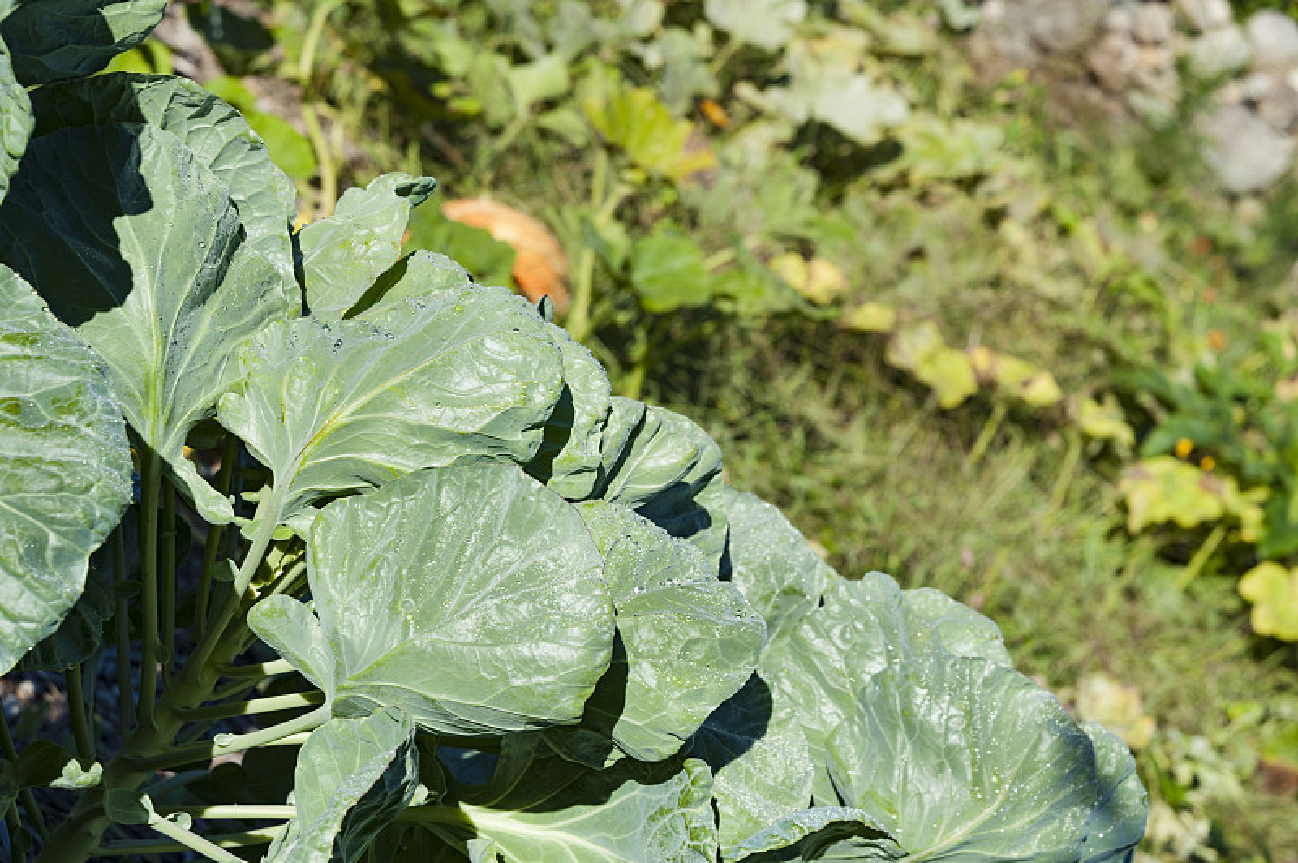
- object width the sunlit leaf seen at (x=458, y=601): 19 centimeters
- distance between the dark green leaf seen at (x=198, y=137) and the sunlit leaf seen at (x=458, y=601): 35 centimeters
